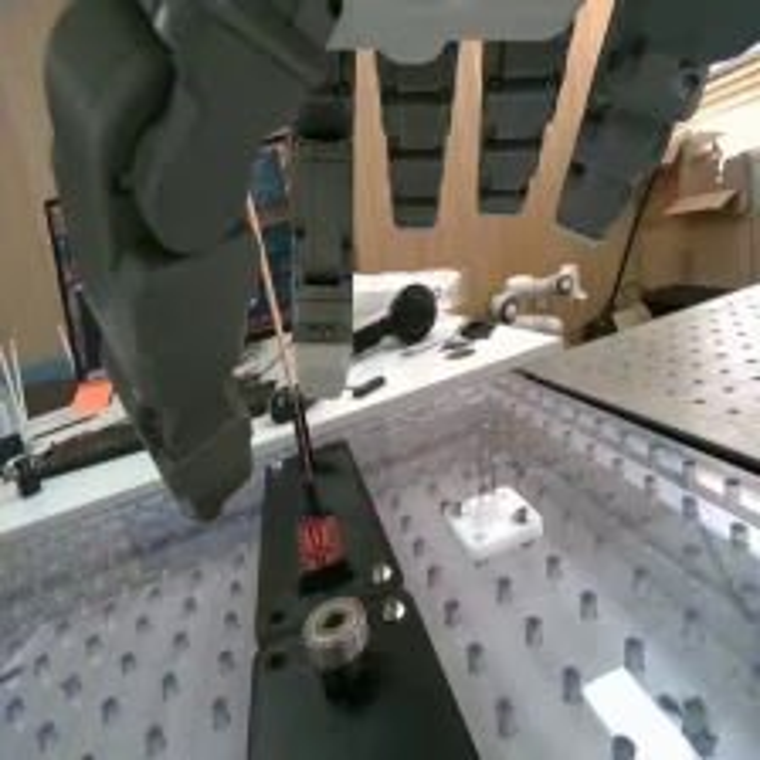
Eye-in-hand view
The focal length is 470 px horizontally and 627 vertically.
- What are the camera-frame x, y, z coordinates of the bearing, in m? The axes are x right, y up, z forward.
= [-0.017, -0.067, 0.163]
